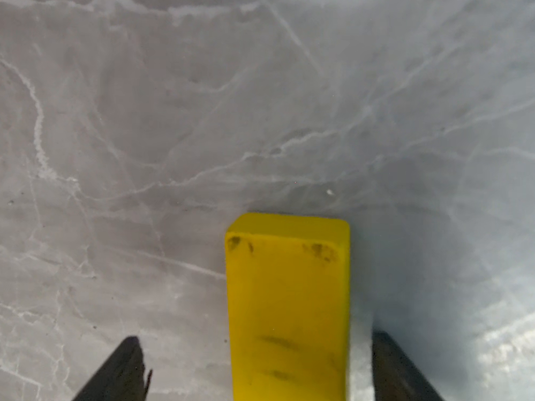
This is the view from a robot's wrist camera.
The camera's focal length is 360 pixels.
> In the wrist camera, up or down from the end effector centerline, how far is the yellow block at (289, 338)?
up 0.010m
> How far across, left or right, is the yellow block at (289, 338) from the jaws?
right 0.007m
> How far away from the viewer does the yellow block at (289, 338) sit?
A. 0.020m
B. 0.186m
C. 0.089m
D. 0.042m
C
